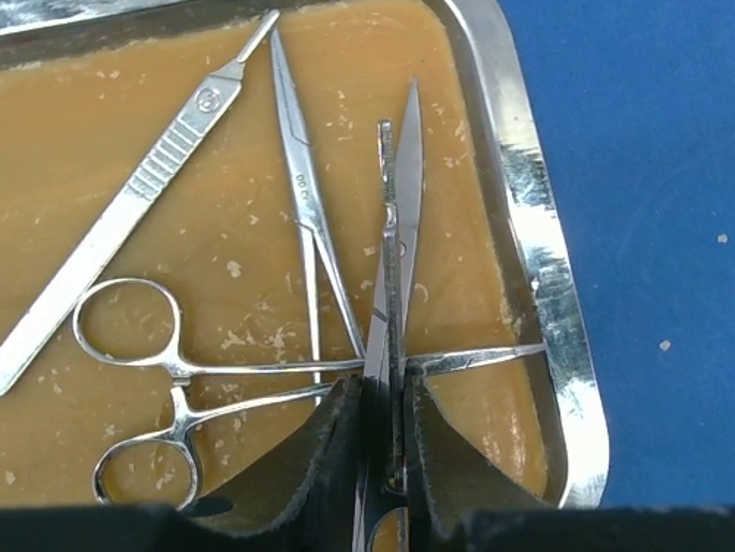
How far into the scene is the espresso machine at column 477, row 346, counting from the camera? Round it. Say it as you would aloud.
No espresso machine in view
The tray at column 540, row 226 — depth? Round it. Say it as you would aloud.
Sixteen centimetres
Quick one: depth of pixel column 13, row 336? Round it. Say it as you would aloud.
Sixteen centimetres
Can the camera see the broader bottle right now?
No
